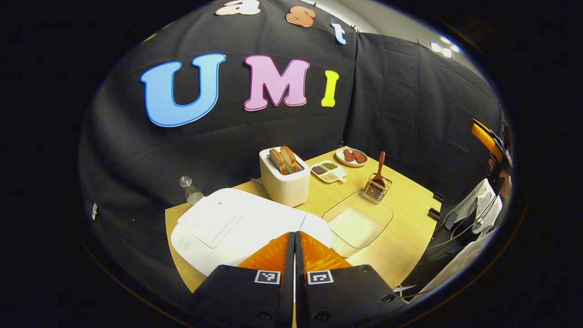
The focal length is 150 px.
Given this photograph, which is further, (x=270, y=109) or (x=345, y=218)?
(x=270, y=109)

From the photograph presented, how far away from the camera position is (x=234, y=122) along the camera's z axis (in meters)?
0.551

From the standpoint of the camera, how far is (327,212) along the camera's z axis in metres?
0.504

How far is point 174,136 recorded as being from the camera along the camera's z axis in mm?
402

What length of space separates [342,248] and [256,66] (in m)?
0.819

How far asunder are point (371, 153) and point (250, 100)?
112.5 cm

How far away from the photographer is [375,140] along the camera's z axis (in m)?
1.138

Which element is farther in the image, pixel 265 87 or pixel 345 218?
pixel 265 87

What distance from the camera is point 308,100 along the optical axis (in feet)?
2.383

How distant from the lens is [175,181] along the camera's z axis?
1.563 ft

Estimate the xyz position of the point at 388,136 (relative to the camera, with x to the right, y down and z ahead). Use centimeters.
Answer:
(84.7, -30.6, 105.4)

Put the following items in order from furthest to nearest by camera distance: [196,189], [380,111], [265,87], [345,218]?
[380,111], [265,87], [345,218], [196,189]

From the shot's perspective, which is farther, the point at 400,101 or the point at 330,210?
the point at 400,101

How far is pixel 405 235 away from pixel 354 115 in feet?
3.195

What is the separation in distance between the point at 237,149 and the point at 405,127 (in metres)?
1.287

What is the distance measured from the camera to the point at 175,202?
510mm

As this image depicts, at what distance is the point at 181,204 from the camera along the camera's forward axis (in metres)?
0.506

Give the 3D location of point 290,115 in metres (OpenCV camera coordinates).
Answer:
(-0.008, -0.304, 0.713)

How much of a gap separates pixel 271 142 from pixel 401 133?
1.083 metres

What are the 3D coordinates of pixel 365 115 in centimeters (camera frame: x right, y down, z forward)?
(59.0, -46.8, 100.4)

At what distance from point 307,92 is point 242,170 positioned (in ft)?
1.911

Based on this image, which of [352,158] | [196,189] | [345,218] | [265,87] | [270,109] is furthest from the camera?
[352,158]

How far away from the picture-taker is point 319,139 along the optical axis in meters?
0.973
